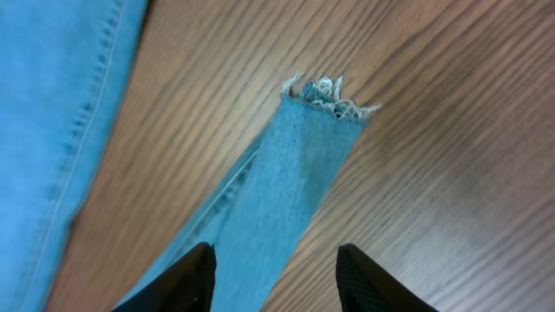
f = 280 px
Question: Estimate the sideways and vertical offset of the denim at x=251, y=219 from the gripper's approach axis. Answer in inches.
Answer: 0.8 inches left, 3.2 inches down

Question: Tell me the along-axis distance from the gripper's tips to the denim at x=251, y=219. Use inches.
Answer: 5.0 inches

